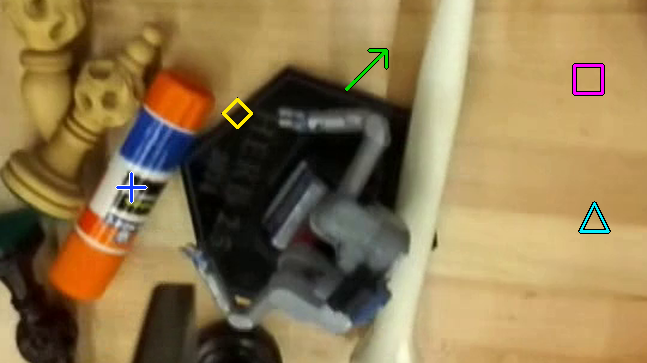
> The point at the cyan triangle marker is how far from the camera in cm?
31.0 cm
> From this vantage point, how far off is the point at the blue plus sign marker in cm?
27.4 cm
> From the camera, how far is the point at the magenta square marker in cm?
29.6 cm
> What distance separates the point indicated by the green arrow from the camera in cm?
28.9 cm
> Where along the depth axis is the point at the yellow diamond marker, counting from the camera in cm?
28.7 cm
